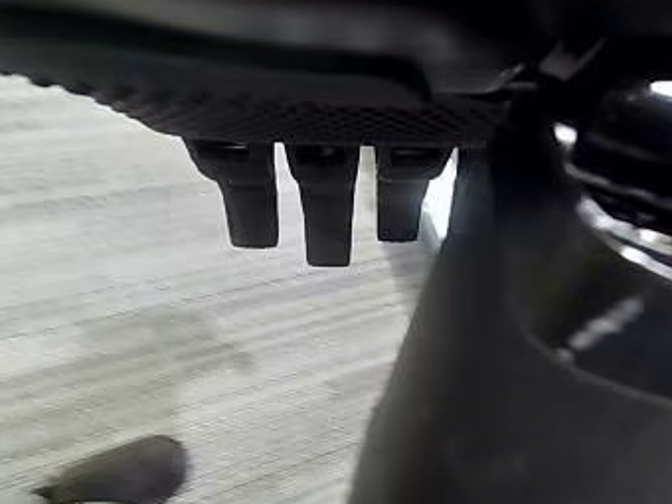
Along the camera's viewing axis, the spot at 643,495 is 3 inches out.
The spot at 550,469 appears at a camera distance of 3 inches.
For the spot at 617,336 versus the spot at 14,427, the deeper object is the spot at 14,427.
